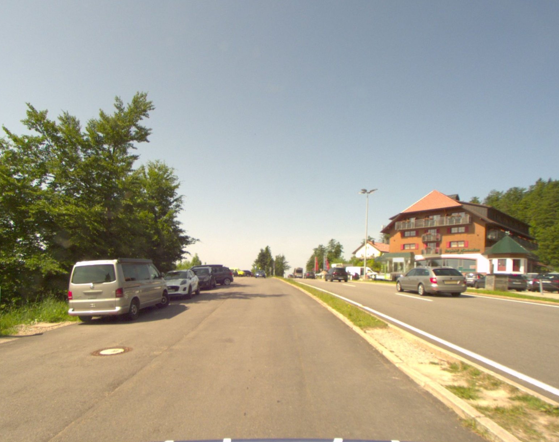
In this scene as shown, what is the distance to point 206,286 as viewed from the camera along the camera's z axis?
21602 millimetres

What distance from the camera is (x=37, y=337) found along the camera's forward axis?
25.5ft

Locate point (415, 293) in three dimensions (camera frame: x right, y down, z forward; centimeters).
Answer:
(760, 427, 1988)

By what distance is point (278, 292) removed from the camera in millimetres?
19853

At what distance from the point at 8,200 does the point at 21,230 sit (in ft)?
4.89

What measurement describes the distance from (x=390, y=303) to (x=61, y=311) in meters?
13.0

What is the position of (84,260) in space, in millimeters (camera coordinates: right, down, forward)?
(-8444, 1642, 13016)

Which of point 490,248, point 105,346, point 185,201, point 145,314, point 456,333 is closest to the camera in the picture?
point 105,346

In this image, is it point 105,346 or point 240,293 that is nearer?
point 105,346

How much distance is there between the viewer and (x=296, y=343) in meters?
7.03

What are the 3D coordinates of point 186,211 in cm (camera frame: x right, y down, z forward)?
(-717, -76, 2457)

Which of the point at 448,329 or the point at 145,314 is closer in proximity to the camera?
the point at 448,329

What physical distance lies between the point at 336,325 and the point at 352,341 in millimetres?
1975

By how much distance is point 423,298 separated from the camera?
16.7m

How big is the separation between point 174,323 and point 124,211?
24.2ft

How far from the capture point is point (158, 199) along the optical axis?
2372 centimetres

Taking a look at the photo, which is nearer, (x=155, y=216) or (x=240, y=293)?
(x=240, y=293)

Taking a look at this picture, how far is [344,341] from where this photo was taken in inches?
285

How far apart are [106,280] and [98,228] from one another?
4554 millimetres

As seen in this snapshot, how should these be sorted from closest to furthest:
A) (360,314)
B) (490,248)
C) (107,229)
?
(360,314) < (107,229) < (490,248)

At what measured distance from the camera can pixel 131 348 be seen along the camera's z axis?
6.48m

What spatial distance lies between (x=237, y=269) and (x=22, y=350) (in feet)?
212

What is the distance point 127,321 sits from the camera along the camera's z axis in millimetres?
9281
